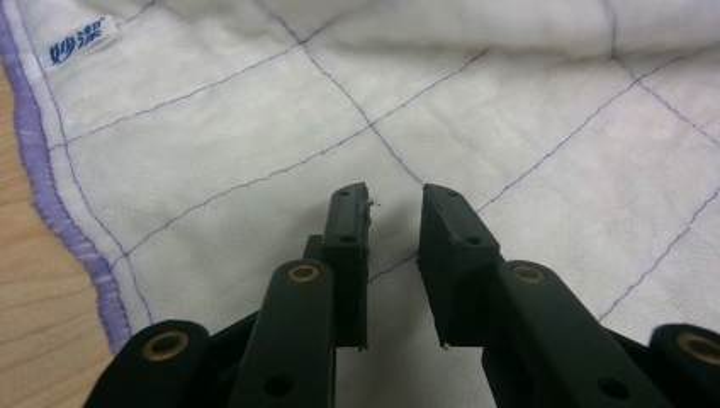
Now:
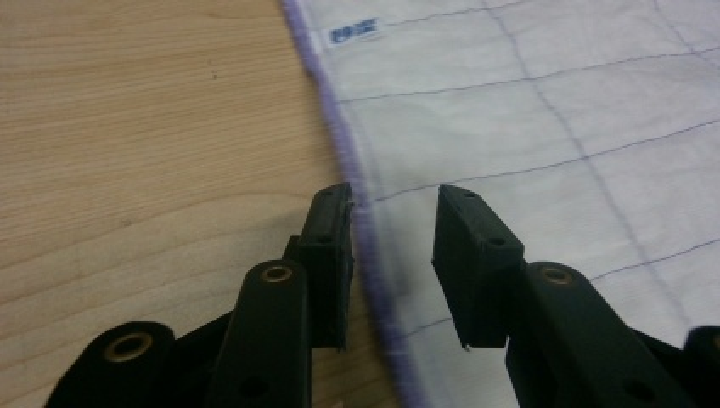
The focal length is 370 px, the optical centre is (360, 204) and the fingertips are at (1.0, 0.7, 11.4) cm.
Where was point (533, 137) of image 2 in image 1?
[307, 119]
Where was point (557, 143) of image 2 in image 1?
[338, 117]
